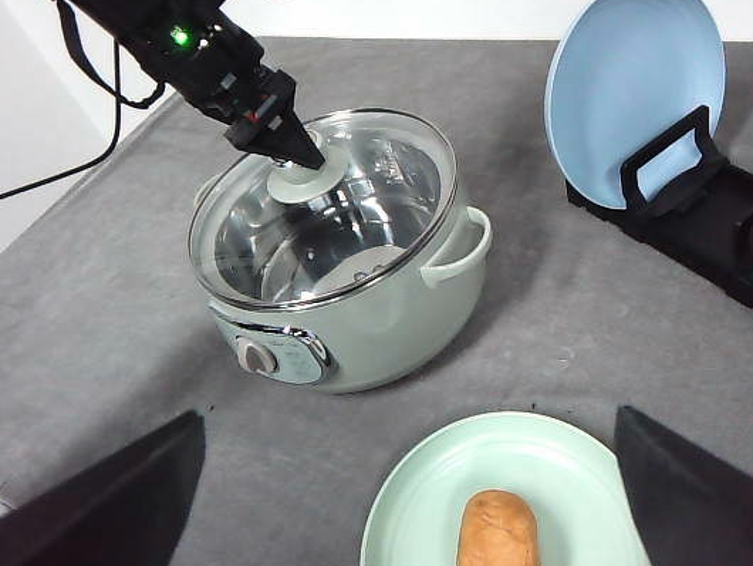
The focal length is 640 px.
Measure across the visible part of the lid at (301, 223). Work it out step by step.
Actual size ≈ 24.1 cm
Endpoints: (199, 279), (448, 143)
Size in the image = √((448 − 199)² + (279 − 143)²) = 284 px
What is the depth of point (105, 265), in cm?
80.4
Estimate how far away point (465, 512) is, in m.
0.44
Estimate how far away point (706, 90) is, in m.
0.60
